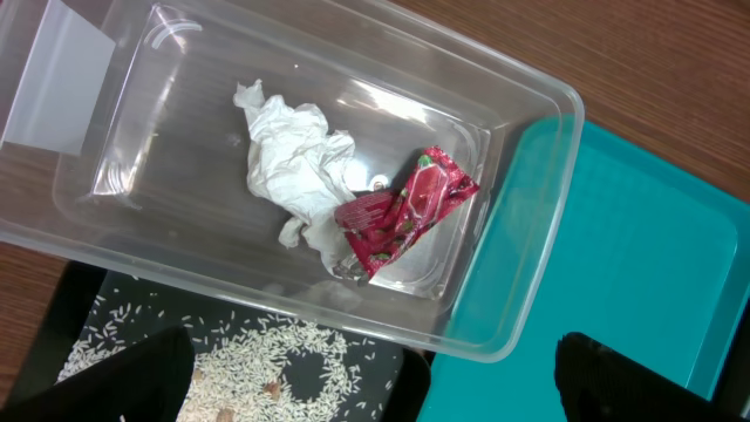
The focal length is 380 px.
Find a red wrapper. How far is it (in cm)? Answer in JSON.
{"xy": [387, 218], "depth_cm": 28.8}
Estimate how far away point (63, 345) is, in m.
0.274
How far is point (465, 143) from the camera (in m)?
0.334
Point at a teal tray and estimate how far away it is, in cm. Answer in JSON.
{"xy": [645, 286], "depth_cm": 38.5}
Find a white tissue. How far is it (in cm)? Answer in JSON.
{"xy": [298, 157], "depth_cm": 26.1}
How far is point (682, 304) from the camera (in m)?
0.395
